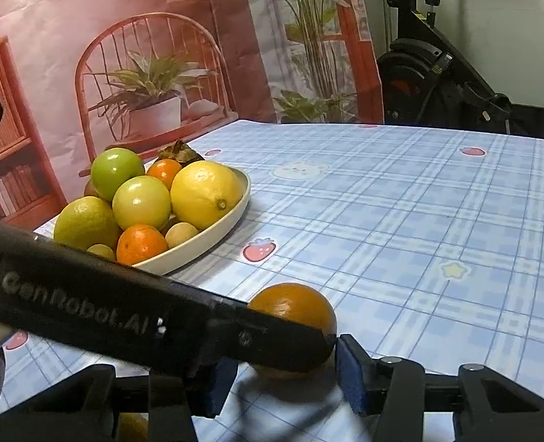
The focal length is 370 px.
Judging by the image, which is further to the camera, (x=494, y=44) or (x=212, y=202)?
(x=494, y=44)

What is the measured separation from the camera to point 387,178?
330mm

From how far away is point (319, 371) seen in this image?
16.3 centimetres

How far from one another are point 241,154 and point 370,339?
0.366 m

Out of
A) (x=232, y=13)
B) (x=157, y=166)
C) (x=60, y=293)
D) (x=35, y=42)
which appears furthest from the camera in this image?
(x=232, y=13)

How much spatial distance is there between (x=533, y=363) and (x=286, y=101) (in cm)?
103.8

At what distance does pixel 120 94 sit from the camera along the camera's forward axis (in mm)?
879

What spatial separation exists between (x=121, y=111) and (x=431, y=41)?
0.937 meters

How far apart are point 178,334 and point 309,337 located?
0.055 metres

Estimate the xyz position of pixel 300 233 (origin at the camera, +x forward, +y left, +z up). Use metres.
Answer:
(0.278, -0.021, -0.009)

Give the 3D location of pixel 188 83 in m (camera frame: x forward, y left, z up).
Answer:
(0.945, 0.224, 0.370)

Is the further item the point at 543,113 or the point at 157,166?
the point at 543,113

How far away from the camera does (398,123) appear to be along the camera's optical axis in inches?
49.83

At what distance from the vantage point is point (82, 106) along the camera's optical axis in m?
0.844

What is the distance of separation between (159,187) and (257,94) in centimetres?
83.3

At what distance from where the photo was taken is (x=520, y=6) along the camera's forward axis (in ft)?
2.893

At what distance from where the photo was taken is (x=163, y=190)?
276 mm

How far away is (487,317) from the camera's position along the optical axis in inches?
6.38

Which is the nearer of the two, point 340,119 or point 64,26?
point 64,26

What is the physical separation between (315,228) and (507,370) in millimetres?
174

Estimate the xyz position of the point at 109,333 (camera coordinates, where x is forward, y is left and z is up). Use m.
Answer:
(0.076, 0.037, -0.025)

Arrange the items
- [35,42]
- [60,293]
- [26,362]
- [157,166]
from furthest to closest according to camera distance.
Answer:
[35,42]
[157,166]
[26,362]
[60,293]

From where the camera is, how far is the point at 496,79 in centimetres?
110.2
